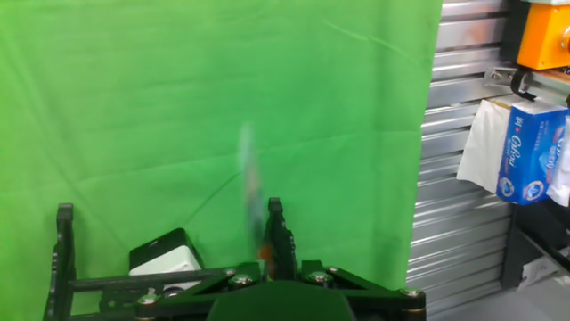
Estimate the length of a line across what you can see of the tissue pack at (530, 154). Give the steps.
True span ≈ 14.1 cm
Endpoints: (521, 203), (541, 101)
Span in pixels = sqrt((541 - 521)^2 + (203 - 101)^2) = 104 px
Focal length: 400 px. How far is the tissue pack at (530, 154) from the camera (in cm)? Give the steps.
Distance = focal length * true span / span in pixels = 400 * 14.1 / 104 = 54.2 cm
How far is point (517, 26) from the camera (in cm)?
52.0
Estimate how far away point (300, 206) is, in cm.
55.0
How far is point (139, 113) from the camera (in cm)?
42.1
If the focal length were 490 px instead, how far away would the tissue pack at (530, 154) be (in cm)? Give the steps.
Distance = focal length * true span / span in pixels = 490 * 14.1 / 104 = 66.4 cm
